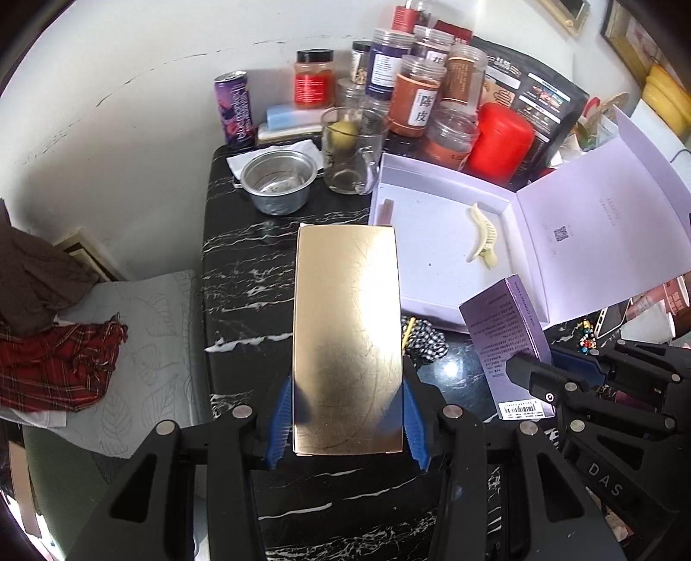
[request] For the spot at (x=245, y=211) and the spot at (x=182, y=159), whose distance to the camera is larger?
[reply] spot at (x=182, y=159)
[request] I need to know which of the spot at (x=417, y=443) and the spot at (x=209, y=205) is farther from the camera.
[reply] spot at (x=209, y=205)
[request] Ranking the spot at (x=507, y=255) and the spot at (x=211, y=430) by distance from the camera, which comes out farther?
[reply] spot at (x=507, y=255)
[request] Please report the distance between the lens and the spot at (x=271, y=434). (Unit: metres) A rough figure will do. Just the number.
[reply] 0.07
